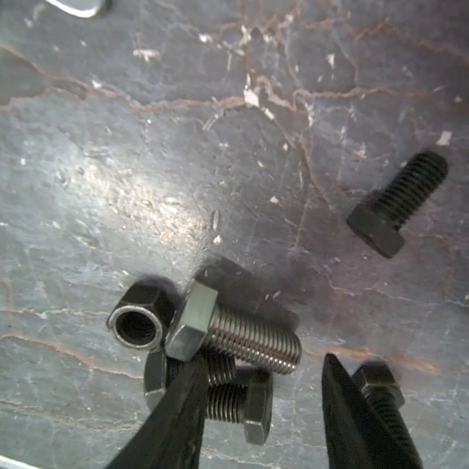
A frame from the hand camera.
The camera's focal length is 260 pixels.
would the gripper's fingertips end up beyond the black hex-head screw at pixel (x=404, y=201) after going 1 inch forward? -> yes
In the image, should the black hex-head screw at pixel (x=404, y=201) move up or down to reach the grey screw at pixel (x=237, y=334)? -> down
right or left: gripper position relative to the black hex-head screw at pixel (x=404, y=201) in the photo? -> left
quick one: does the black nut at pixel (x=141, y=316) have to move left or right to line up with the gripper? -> right
